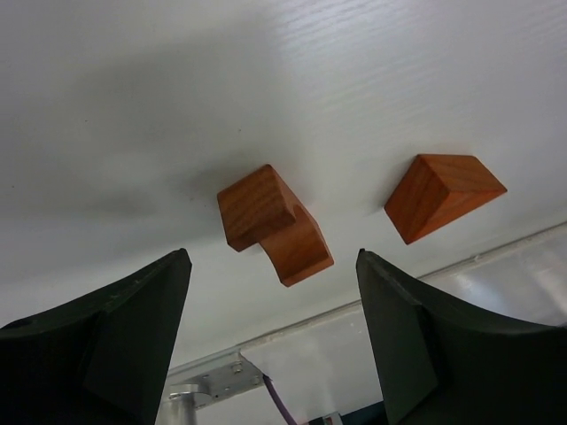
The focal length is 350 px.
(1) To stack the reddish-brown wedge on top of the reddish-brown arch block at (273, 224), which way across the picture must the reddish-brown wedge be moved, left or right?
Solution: left
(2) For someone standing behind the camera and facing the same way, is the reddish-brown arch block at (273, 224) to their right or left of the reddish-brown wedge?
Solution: left
